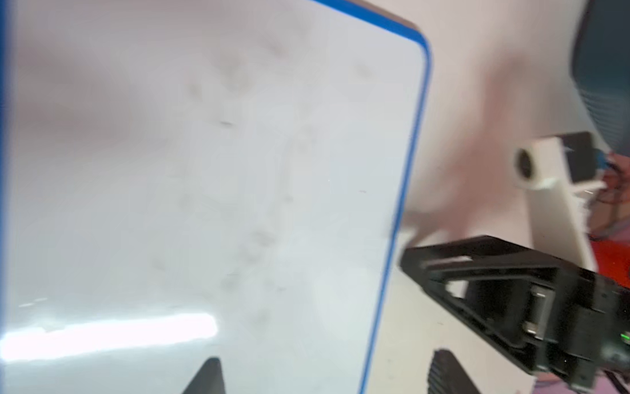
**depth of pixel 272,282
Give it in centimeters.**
It's about 20.4 centimeters away.

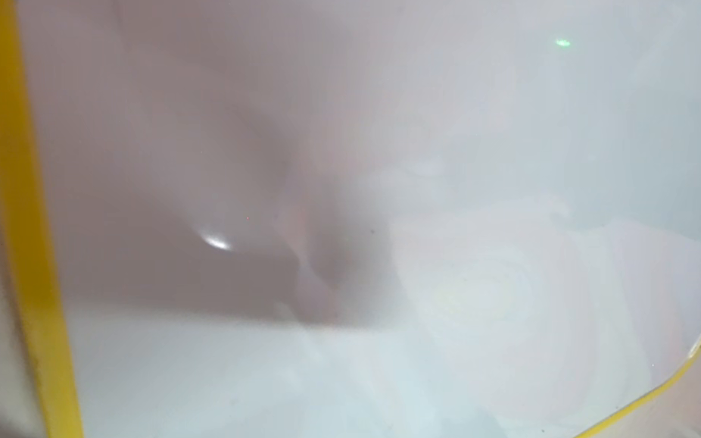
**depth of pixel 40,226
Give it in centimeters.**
It's about 6.1 centimeters away.

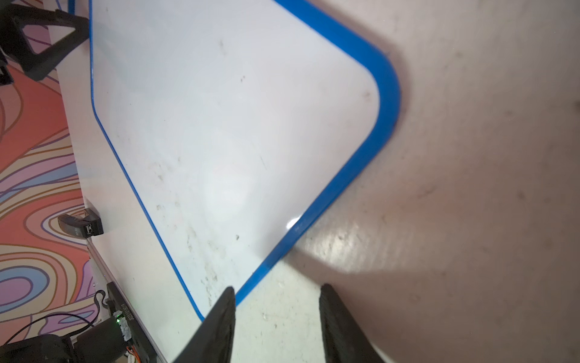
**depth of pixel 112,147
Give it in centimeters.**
It's about 25.8 centimeters away.

